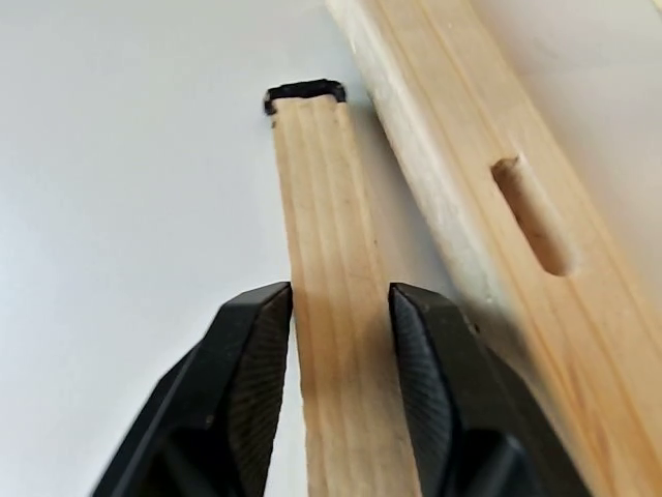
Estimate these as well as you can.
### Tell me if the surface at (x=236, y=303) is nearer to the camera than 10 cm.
Yes.

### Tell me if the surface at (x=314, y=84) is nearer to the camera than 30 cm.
Yes.

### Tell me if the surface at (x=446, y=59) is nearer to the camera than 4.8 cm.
No.

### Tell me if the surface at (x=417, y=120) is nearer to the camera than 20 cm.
Yes.

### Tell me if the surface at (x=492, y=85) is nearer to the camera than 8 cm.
No.

